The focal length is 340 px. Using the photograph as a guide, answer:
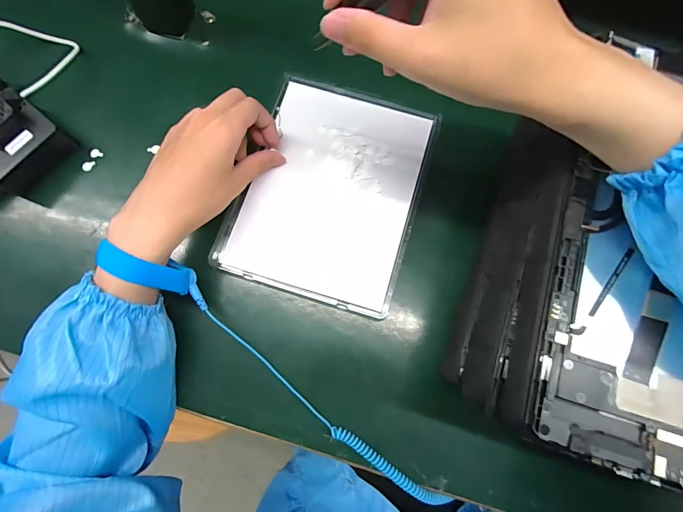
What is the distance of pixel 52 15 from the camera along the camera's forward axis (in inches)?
14.66

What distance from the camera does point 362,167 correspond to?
32.7cm

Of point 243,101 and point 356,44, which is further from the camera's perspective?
point 243,101

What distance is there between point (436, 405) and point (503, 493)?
8.2cm

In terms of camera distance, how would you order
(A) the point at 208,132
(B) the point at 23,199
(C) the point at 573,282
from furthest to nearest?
(B) the point at 23,199 → (A) the point at 208,132 → (C) the point at 573,282

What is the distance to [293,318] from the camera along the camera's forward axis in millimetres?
308

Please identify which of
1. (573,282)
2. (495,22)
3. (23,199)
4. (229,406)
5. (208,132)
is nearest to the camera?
(495,22)

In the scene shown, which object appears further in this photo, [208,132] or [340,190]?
[340,190]

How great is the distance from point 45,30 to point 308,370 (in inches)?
17.85

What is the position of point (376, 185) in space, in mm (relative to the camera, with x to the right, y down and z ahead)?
(33, -67, 323)

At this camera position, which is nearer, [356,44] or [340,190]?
[356,44]

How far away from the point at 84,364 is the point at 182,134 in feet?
0.576

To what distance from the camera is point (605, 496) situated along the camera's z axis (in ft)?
0.967

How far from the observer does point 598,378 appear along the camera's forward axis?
164 millimetres

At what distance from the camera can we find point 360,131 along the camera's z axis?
0.340 meters

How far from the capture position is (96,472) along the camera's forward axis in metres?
0.253

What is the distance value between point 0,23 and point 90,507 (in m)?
0.465

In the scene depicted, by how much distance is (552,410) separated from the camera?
161 mm

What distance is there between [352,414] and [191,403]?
138 millimetres

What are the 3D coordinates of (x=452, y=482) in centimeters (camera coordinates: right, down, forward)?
(9.0, 18.4, 27.5)

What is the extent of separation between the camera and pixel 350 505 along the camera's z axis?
14.81 inches

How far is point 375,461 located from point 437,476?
0.053 meters

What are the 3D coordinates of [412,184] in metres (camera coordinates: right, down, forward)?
(0.068, -0.069, 0.325)
